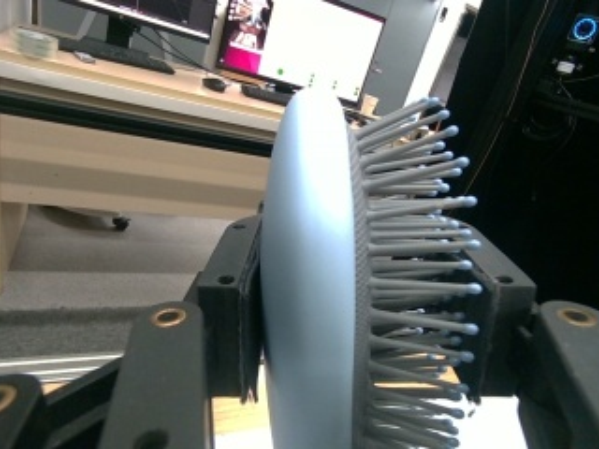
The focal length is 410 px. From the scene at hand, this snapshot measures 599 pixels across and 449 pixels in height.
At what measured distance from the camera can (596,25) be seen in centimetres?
109.4

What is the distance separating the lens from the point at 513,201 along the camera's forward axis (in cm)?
136.3

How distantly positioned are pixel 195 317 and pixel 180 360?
11mm

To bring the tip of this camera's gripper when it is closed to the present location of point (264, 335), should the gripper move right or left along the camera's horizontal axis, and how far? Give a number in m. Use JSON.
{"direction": "left", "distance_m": 0.018}

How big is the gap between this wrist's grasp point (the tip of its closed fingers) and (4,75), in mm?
1197

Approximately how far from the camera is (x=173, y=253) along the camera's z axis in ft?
5.83

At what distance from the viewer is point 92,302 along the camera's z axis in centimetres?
138.3

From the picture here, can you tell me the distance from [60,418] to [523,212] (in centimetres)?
152.1

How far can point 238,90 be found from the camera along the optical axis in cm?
149.3

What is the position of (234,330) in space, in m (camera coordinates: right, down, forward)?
(-0.012, 0.020, 0.078)

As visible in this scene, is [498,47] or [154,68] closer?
[498,47]

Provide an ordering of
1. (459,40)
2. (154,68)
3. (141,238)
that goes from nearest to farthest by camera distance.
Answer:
(154,68) < (141,238) < (459,40)

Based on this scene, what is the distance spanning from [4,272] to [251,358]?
1.59m

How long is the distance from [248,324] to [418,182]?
5.0cm

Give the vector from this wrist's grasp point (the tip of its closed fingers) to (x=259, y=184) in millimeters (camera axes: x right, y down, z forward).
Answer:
(-154, -150, 1333)

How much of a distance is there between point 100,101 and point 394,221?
119.1cm

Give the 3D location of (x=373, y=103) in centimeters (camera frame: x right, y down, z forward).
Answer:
(35.5, -58.0, 194.3)

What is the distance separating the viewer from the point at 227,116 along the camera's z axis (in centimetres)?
124.0

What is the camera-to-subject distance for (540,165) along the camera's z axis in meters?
1.29

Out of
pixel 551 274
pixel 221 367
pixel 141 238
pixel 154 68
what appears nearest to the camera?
pixel 221 367

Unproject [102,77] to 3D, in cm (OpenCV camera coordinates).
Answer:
(-53.2, -39.6, 109.8)

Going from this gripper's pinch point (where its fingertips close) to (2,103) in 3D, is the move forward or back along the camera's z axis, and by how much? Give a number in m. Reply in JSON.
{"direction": "forward", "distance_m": 0.672}

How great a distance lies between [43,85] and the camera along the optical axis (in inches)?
40.41

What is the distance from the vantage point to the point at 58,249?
158.0cm

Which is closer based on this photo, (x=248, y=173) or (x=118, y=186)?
(x=118, y=186)

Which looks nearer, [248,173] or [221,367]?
[221,367]

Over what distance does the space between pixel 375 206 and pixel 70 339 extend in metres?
1.38
